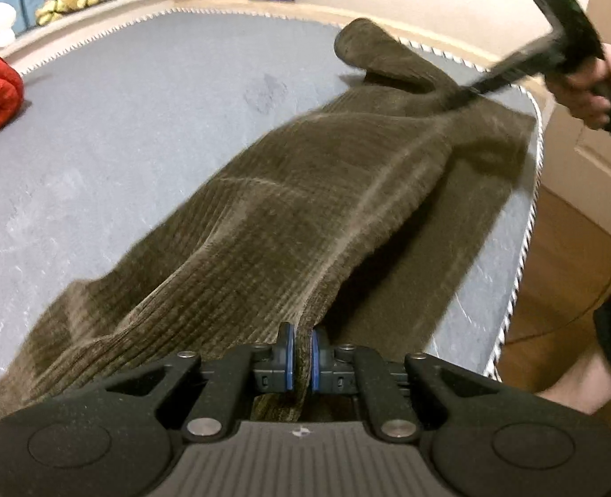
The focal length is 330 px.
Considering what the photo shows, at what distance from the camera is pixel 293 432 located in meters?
0.061

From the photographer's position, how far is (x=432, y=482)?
0.145 feet

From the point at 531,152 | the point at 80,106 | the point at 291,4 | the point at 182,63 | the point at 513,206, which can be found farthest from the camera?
the point at 291,4

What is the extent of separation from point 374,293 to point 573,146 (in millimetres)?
1192

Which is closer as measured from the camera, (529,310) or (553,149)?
(529,310)

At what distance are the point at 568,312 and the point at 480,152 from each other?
0.783 meters

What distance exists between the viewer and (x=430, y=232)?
0.291 meters

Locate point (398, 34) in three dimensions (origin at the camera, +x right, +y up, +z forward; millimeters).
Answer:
(263, 602, 767)

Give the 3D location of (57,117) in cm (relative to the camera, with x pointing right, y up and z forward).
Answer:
(-49.6, 26.5, 48.8)

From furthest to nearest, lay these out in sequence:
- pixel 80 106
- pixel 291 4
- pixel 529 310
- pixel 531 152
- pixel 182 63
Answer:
pixel 291 4
pixel 529 310
pixel 182 63
pixel 80 106
pixel 531 152

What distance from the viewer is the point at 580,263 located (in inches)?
35.34

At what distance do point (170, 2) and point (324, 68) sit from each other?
1.186 m

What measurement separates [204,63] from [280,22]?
446mm

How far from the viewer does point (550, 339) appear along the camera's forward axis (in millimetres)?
734

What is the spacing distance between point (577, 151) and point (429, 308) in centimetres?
117.1

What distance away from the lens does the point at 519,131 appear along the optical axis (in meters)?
0.444

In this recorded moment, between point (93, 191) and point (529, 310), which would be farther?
point (529, 310)

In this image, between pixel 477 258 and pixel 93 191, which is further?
pixel 93 191

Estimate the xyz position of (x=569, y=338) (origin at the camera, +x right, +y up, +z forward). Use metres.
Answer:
(0.791, -0.267, 0.732)

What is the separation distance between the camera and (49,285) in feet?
0.814

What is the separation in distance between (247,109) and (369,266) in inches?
12.60

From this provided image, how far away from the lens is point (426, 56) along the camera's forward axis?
2.283 feet

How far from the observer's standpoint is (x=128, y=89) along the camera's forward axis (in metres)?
0.537
